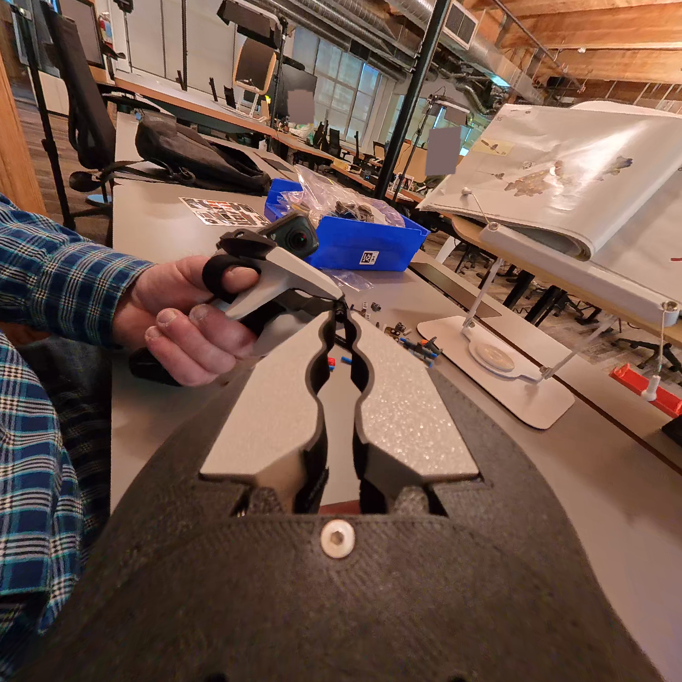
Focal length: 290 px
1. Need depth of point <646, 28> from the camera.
387.6 cm
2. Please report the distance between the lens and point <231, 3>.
142.3 cm
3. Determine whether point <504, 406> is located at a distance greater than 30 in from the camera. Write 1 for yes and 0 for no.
0
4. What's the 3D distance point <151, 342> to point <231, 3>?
211.9 cm
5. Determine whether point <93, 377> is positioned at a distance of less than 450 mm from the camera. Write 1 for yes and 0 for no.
1
